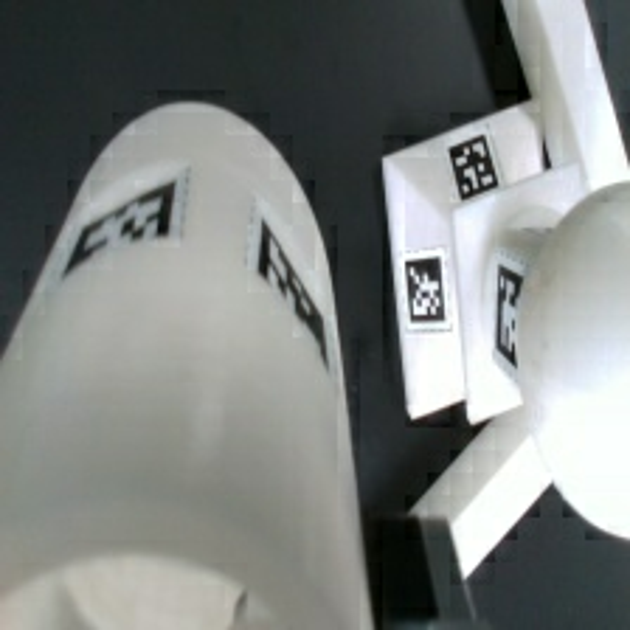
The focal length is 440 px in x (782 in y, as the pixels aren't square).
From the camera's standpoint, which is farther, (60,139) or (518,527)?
(518,527)

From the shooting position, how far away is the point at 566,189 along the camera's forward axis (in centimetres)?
19.1

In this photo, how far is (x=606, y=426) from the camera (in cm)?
12.2

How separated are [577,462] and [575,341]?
0.021 meters

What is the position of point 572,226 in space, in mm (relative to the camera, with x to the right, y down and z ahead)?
(76, -14, 134)

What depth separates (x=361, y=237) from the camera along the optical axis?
25.0cm

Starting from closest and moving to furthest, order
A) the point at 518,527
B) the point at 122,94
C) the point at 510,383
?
the point at 510,383, the point at 122,94, the point at 518,527

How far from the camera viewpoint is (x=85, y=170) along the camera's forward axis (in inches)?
9.29

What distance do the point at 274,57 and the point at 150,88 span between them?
6.5 cm

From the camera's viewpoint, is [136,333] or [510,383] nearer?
[136,333]

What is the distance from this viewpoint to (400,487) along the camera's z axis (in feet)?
0.877

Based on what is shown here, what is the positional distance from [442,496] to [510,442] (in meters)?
0.040

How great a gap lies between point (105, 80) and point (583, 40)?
0.240m

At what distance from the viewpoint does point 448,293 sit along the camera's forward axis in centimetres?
24.2

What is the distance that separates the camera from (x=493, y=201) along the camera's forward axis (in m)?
0.190

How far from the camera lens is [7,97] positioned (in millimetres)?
229

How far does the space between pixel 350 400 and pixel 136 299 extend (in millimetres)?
199

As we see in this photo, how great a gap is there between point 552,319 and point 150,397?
0.378 feet

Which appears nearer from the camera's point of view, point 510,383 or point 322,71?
point 510,383

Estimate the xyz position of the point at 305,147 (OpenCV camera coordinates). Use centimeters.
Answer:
(-0.8, -5.0, 24.3)

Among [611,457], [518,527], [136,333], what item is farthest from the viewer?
[518,527]

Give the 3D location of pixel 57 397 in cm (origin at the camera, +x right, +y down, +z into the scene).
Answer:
(-3.6, 0.7, 6.2)

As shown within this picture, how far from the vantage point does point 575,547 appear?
11.07 inches
